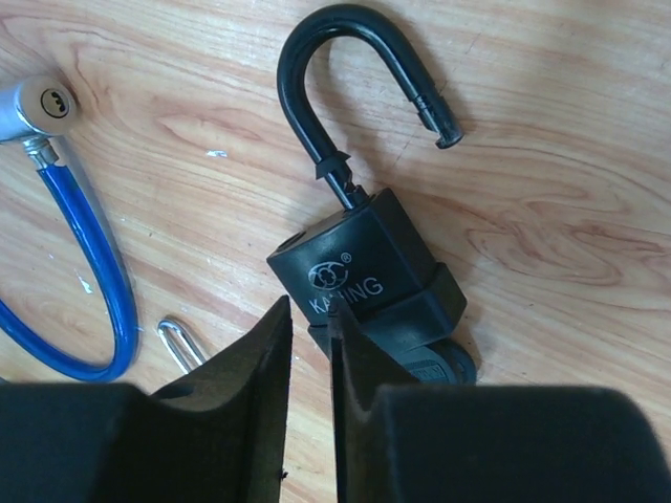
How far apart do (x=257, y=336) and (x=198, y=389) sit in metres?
0.033

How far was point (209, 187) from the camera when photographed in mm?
186

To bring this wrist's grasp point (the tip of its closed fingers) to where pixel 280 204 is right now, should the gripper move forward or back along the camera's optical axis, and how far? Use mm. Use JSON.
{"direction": "forward", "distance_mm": 26}

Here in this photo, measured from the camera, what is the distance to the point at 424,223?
152 mm

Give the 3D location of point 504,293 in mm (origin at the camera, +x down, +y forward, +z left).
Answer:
(14, 153, -57)

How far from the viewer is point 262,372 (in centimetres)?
8.5

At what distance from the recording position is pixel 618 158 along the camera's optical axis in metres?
0.117

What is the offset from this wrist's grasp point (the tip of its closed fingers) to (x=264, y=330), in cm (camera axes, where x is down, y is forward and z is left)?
(0.1, -3.8, 1.0)

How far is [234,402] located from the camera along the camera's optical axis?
2.53 inches

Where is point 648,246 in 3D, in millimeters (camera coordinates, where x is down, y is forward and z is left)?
(-1, 126, -87)

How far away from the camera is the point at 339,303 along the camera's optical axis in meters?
0.137

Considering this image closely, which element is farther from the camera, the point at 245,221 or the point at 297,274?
the point at 245,221

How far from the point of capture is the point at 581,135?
0.388 feet

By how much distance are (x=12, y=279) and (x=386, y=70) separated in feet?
1.049

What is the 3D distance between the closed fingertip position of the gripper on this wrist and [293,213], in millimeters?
43

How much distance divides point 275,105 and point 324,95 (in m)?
0.019

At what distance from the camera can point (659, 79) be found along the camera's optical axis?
0.105m

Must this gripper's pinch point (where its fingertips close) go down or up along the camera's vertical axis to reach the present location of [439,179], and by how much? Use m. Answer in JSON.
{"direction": "up", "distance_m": 0.041}

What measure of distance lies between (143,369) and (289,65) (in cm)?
24.9

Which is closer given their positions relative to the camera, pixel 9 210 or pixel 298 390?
pixel 298 390

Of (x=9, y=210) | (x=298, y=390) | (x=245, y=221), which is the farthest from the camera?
(x=9, y=210)

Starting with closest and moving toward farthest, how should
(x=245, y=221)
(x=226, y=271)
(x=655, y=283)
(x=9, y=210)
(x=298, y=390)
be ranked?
(x=655, y=283) < (x=245, y=221) < (x=226, y=271) < (x=298, y=390) < (x=9, y=210)

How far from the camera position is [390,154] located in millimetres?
144

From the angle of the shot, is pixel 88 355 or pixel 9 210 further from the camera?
pixel 88 355

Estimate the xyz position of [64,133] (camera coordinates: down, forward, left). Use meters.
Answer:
(-0.055, 0.208, 0.127)

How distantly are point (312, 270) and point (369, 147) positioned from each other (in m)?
0.044

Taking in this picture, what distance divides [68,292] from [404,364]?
0.239 meters
